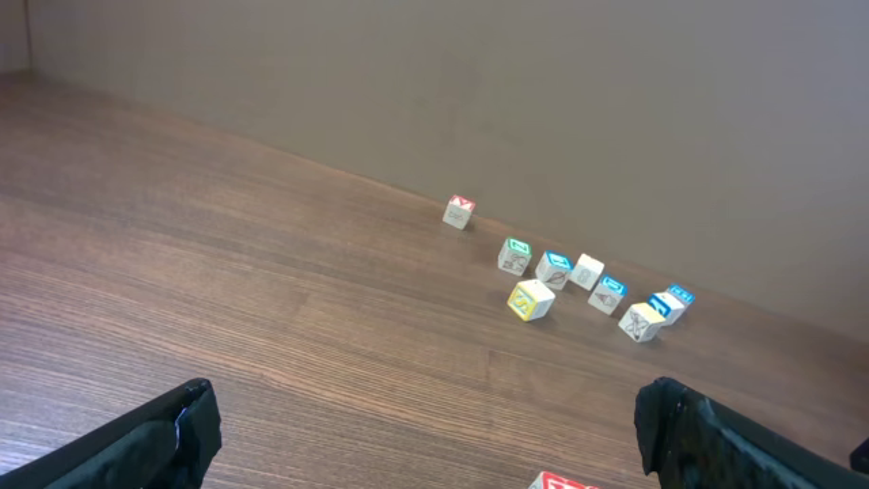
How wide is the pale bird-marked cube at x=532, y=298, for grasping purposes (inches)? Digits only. 1.6
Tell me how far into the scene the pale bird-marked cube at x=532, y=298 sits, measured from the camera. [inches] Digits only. 17.1
